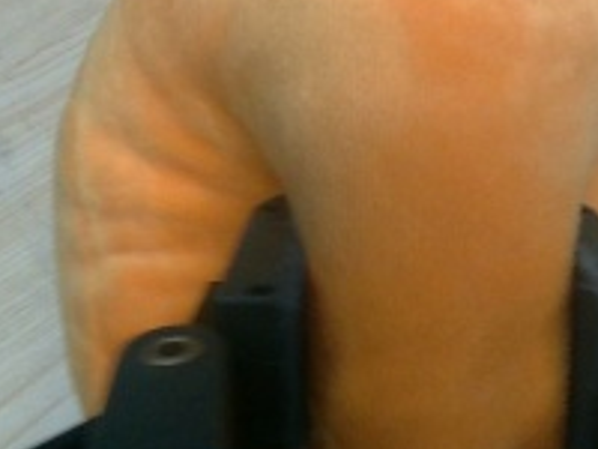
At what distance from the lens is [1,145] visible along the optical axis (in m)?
0.228

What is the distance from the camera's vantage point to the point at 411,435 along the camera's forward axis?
0.277 feet

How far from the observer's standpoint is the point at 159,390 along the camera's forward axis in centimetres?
6.8

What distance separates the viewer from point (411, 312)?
82mm

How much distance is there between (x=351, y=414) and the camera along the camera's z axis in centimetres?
8.6

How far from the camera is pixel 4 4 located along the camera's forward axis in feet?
0.835

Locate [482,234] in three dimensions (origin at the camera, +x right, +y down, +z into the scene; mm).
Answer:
(23, 1, 78)

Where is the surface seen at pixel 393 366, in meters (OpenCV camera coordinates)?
(0.012, 0.018, 0.084)

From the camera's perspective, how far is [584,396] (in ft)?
0.250

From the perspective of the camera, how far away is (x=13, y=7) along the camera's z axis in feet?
0.830

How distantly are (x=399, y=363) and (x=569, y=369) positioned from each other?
22mm

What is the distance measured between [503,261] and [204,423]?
0.133 ft

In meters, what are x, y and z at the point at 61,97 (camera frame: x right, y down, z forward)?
(-0.080, -0.043, 0.229)

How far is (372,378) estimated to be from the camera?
8.5 cm
